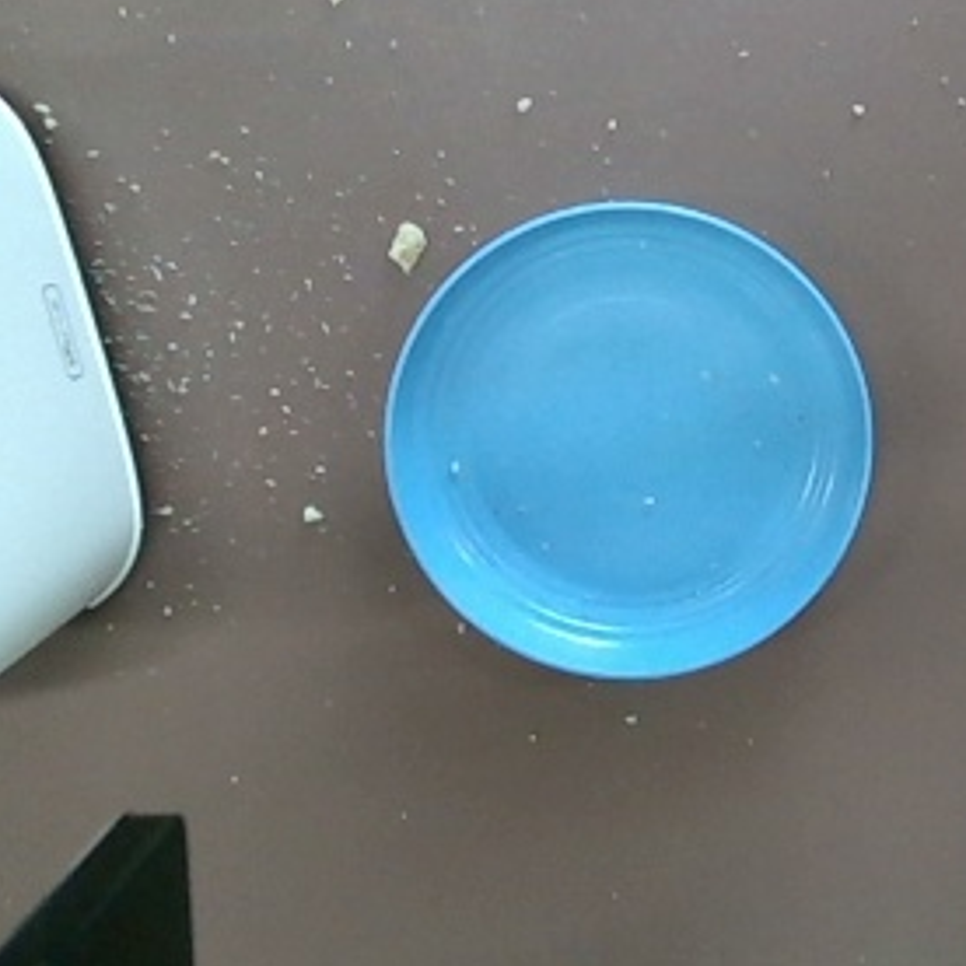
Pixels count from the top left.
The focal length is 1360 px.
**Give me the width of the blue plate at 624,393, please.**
0.197 metres

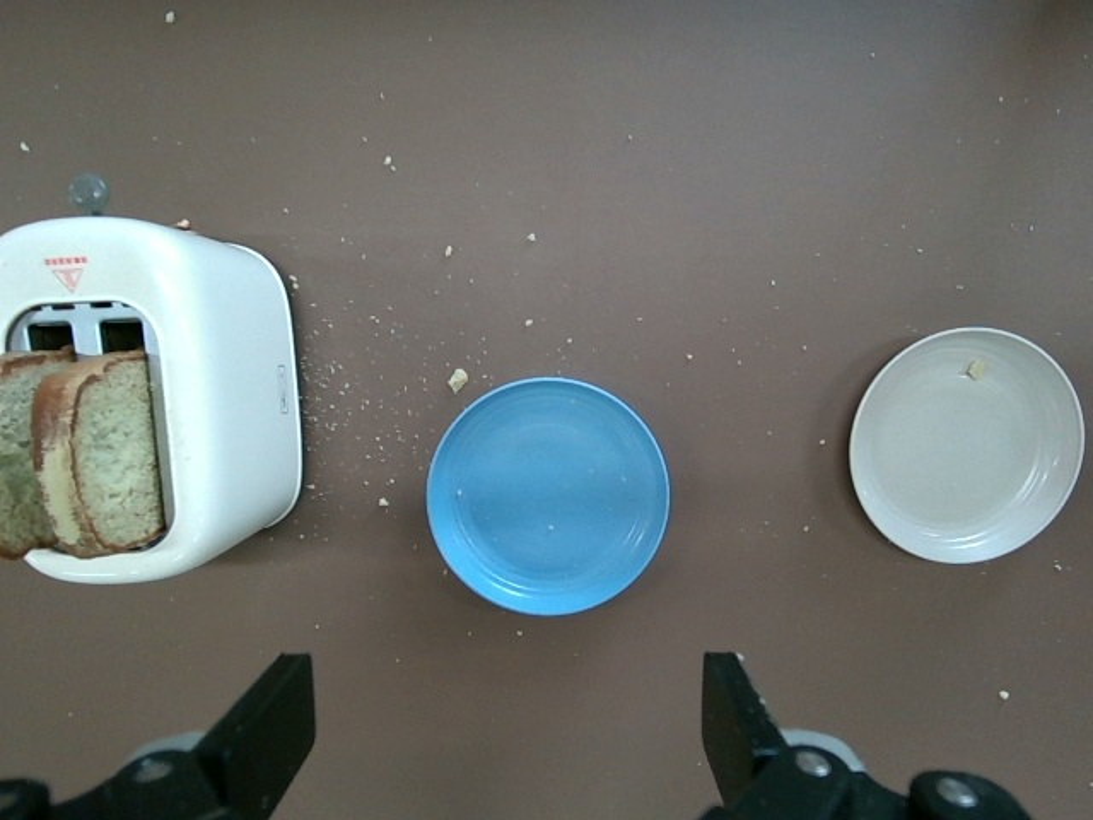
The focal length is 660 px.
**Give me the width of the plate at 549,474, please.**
0.197 metres

